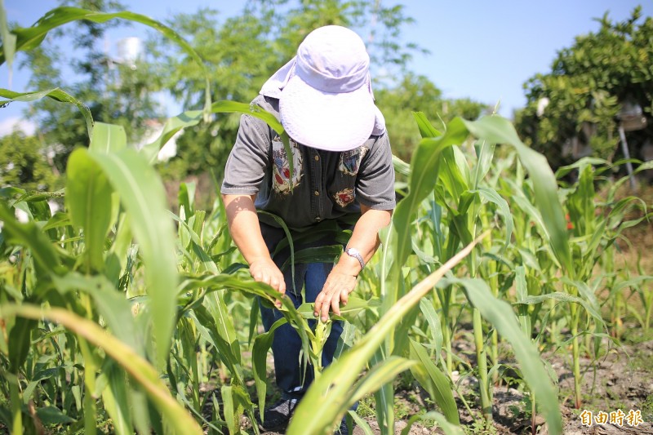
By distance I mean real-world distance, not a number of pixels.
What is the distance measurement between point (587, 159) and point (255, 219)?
1.48 metres

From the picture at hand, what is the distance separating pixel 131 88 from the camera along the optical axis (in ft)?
22.9

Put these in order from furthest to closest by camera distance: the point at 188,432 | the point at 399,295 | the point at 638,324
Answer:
the point at 638,324 → the point at 399,295 → the point at 188,432

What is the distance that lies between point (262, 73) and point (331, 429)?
22.6 feet

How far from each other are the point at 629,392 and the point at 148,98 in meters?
6.85

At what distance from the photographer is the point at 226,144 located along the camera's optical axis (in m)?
7.38

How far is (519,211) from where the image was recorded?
7.93 ft

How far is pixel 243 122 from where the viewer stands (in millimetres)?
1472

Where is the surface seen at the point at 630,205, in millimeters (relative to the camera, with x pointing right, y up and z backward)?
(1198, 48, -2055)

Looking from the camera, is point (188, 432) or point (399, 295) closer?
point (188, 432)

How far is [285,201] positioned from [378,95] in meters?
6.94

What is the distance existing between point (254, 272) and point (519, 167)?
1749mm

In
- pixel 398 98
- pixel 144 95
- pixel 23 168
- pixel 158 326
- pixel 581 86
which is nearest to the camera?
pixel 158 326

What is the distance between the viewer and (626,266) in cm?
236

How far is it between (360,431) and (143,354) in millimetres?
977

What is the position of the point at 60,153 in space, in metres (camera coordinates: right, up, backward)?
(-3.15, 0.77, -6.19)

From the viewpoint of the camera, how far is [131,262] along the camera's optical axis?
53.6 inches

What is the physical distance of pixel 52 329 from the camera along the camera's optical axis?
1.68 metres

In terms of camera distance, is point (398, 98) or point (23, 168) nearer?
point (23, 168)

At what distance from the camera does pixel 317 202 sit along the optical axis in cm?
158

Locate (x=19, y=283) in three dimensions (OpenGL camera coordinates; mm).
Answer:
(-593, -128, -1006)

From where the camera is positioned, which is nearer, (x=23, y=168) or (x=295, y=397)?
(x=295, y=397)

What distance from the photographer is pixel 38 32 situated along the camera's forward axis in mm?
890
